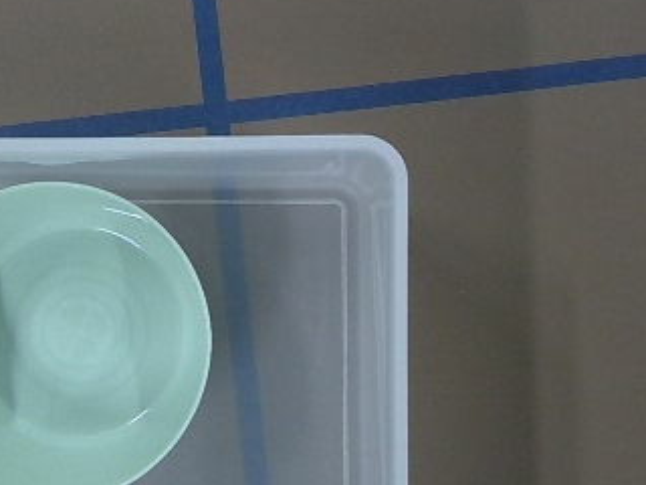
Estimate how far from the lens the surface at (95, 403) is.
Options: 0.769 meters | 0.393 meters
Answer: 0.393 meters
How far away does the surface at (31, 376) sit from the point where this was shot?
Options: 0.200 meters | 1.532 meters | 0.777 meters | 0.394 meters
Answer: 0.394 meters
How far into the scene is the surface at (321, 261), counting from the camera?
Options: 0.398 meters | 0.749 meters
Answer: 0.398 meters
